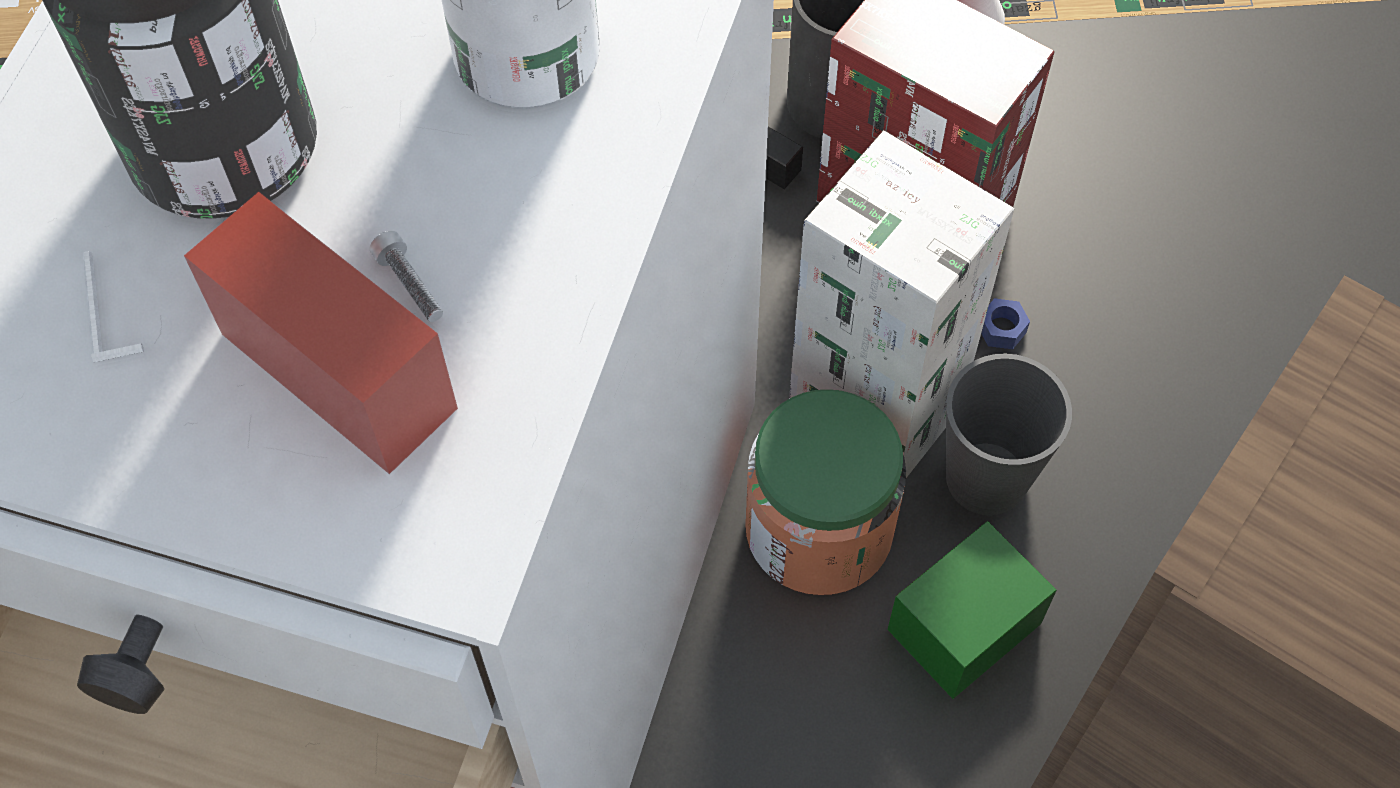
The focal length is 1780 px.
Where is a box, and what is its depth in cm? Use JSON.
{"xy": [934, 91], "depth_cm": 95.6}
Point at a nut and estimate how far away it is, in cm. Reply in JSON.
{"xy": [1009, 313], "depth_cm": 106.7}
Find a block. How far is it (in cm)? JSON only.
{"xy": [970, 609], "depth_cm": 93.1}
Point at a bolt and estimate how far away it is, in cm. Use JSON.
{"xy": [394, 256], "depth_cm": 59.7}
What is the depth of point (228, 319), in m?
0.570
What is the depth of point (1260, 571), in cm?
65.7
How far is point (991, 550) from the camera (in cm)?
94.7
